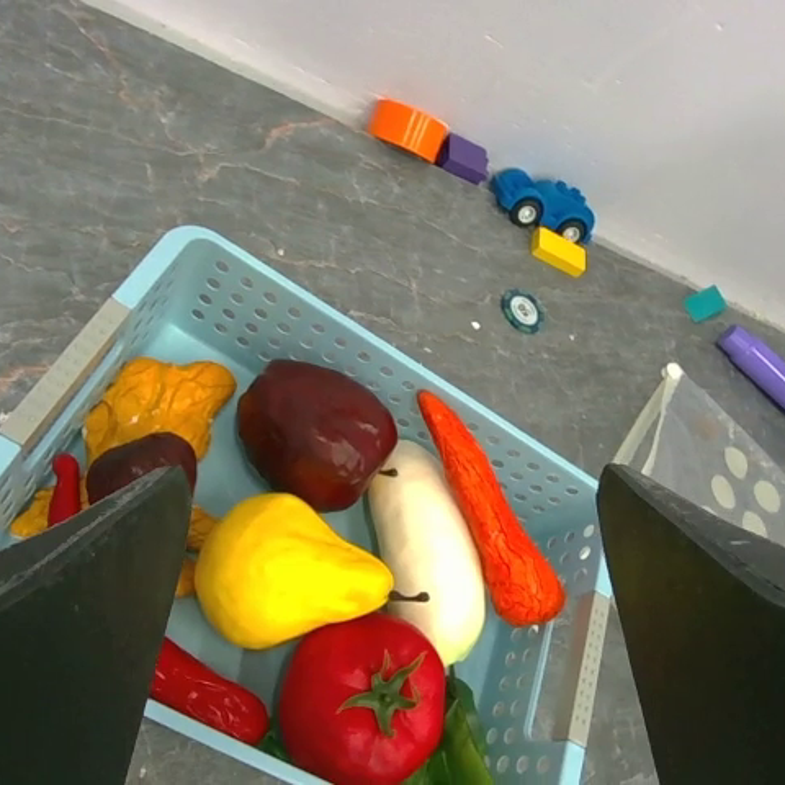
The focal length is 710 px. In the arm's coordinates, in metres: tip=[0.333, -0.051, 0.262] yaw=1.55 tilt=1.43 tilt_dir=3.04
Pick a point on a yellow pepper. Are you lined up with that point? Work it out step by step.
Yellow pepper: pixel (278, 569)
Where the gripper would land if it went straight down: (159, 665)
Offset right in the picture ≈ 0.035 m
Offset up in the picture ≈ 0.034 m
Picture right, in the arm's axes = (cos(yaw), sin(yaw)) = (cos(1.55), sin(1.55)) = (0.021, 1.000)
Picture up, in the arm's axes = (-sin(yaw), cos(yaw)) = (-1.000, 0.021)
Move = offset right * picture right + offset up * picture up = 0.035 * (0.021, 1.000) + 0.034 * (-1.000, 0.021) = (-0.033, 0.036) m
Target = tip + move = (0.333, -0.051) + (-0.033, 0.036) = (0.300, -0.015) m
Length of the move = sqrt((-0.033)^2 + 0.036^2) = 0.049 m
Lined up (within 0.02 m)? 0.049 >= 0.02, so no
